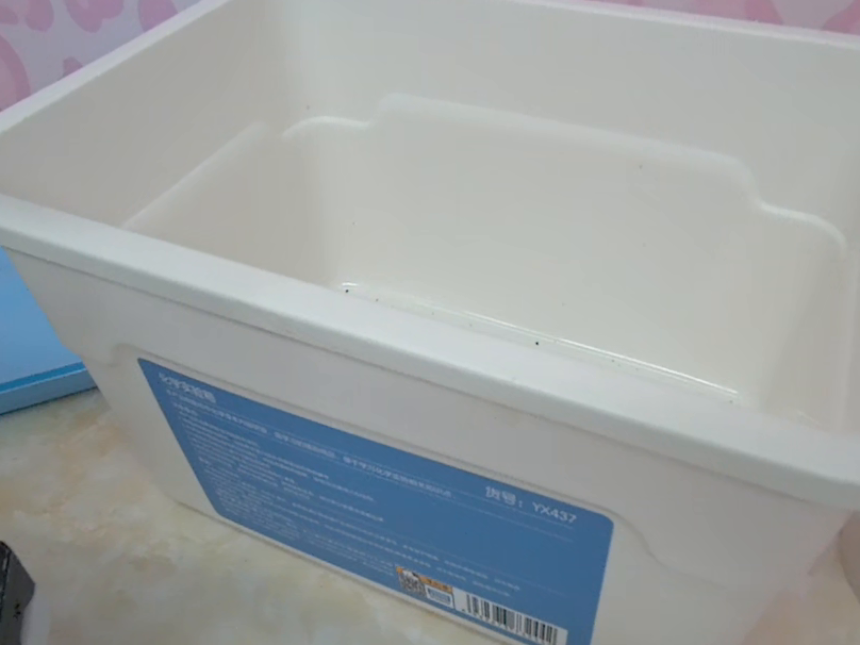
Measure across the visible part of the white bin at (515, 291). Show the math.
True size: about 26.1 cm
Opposite edges: (357, 576), (600, 6)
Size in pixels = sqrt((600 - 357)^2 + (576 - 6)^2) = 620 px
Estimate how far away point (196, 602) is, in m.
0.328
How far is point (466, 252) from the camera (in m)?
0.422
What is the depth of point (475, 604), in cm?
28.5
